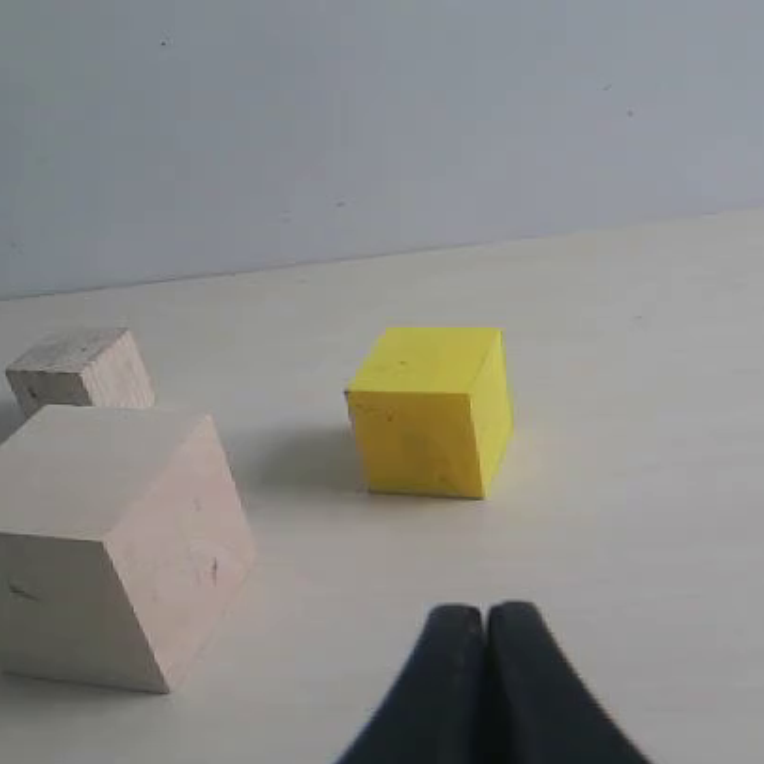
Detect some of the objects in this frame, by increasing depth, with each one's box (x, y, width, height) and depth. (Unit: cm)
yellow block: [346, 327, 166, 172], 41.3 cm
beige block: [6, 327, 148, 89], 49.4 cm

